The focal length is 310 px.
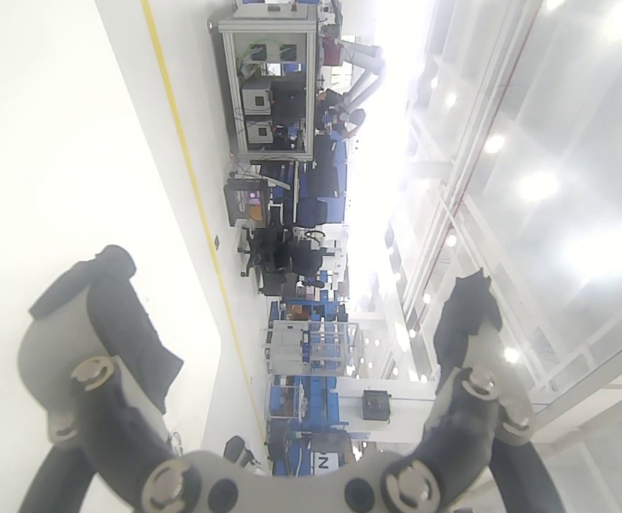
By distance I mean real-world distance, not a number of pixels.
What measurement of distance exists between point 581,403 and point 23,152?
4.212 m

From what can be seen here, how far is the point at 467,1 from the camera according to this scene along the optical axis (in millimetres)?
5026

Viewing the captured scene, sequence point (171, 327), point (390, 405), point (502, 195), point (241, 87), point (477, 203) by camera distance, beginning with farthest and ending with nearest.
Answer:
point (390, 405)
point (477, 203)
point (502, 195)
point (241, 87)
point (171, 327)

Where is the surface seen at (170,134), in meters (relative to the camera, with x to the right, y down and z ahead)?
(-0.929, -0.789, 2.081)

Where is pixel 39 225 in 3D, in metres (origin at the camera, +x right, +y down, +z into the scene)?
(-0.265, -0.029, 0.300)

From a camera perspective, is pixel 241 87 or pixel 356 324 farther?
pixel 356 324

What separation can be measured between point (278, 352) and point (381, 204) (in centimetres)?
355.5

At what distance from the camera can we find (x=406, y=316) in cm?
663.6

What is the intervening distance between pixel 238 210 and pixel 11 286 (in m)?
3.315

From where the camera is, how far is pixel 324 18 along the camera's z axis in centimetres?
358.4

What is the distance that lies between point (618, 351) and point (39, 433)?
149.31 inches

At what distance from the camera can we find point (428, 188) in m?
6.010

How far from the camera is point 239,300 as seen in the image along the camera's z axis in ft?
13.102

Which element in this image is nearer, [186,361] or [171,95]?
[186,361]

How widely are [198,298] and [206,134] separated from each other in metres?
2.414

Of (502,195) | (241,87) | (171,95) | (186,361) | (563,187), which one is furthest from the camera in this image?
(502,195)

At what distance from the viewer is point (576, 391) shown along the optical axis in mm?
3081

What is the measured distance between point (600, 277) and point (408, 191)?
3.598m

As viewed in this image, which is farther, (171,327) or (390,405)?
(390,405)

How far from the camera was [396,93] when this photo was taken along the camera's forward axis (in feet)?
19.827

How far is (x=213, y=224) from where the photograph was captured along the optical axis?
2.962m

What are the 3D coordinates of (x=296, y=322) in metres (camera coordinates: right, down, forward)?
(-0.327, 1.407, 6.546)

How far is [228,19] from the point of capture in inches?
111.86
